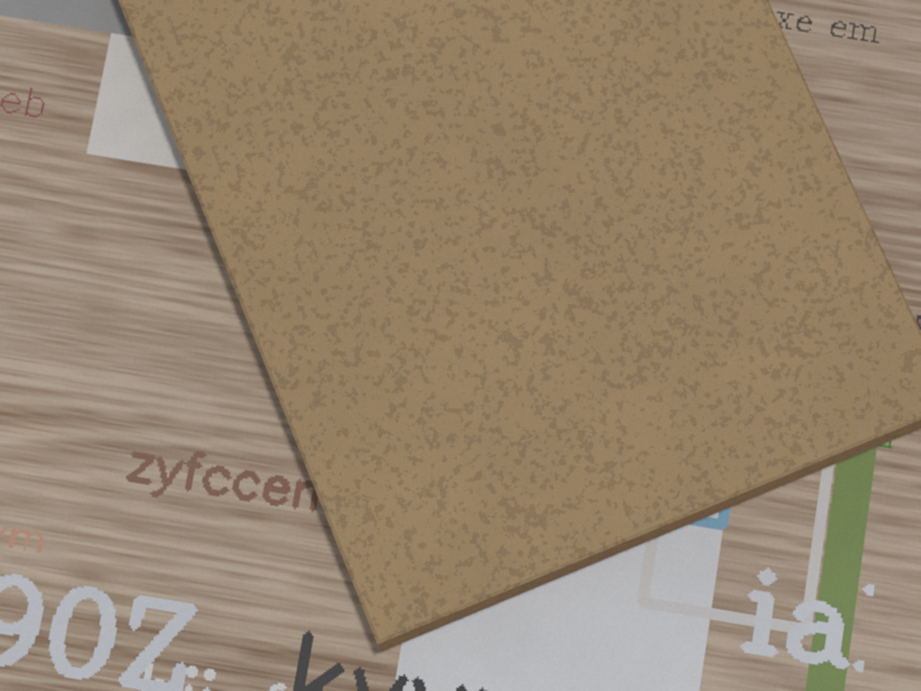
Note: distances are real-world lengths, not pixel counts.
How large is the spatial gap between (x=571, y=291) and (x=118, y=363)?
0.12 m

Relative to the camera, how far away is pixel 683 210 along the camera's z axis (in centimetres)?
56.1

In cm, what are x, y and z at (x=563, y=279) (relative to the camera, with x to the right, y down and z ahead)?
(2.4, -1.6, 55.8)

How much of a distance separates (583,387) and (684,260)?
0.128ft

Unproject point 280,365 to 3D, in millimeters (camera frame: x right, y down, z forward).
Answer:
(-43, 5, 554)

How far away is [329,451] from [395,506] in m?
0.02

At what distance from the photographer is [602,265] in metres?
0.56

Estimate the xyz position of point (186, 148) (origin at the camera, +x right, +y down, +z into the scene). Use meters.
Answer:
(-0.066, -0.047, 0.565)

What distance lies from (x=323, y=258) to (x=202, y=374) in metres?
0.05

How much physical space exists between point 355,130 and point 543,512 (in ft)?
0.34

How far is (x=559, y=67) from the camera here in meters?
0.57

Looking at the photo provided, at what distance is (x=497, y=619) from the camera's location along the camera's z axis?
56.9 centimetres

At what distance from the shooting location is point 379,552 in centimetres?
54.5

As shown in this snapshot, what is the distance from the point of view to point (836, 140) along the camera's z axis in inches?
23.30

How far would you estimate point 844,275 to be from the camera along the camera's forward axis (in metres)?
0.56

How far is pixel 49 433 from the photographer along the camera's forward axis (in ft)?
1.90

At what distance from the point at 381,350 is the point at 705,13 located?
114 mm

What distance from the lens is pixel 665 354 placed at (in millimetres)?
554
